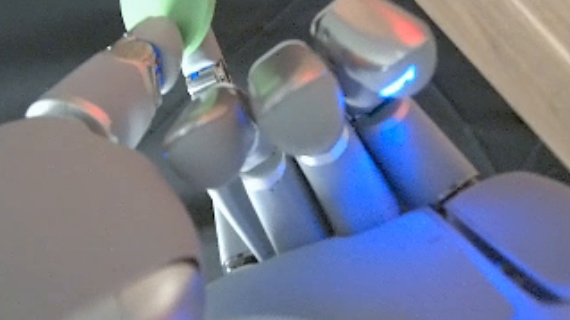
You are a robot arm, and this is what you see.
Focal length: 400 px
<question>I'm trying to figure out if the point at [33, 11] or the point at [465, 303] is closer to the camera. Which? Use a full sentence.</question>
<answer>When the point at [33, 11] and the point at [465, 303] are compared by distance to the camera, the closer is the point at [465, 303].</answer>
<question>How far away does the point at [497, 145] sit from the point where this was shot? Measure in inches. Use a full sentence.</question>
<answer>The depth at the point at [497, 145] is 23.6 inches.</answer>
<question>What's nearer the camera in this picture, the point at [536, 222] or the point at [24, 9]? Use a full sentence.</question>
<answer>Of the point at [536, 222] and the point at [24, 9], nearest the camera position is the point at [536, 222].</answer>
<question>From this vantage point, how far off is the point at [43, 67]? Measure in inches. Use a full sentence.</question>
<answer>The point at [43, 67] lies at roughly 24.0 inches from the camera.</answer>
<question>Tell me the distance from the camera to the point at [65, 24]. Measure in inches. Use a full sentence.</question>
<answer>The z-distance from the camera to the point at [65, 24] is 23.6 inches.</answer>
